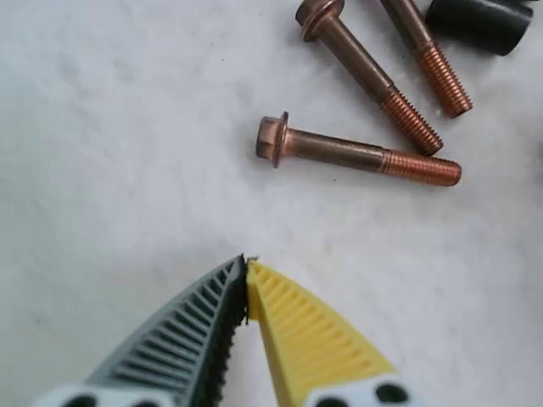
camera range to the surface at (282, 231):
14.5 cm.
the surface at (356, 113) to the surface at (282, 231) straight line:
5.5 cm.
depth to the surface at (254, 221):
14.6 cm.
the surface at (454, 314) depth estimate:
13.7 cm.
depth at the surface at (356, 113):
15.1 cm.
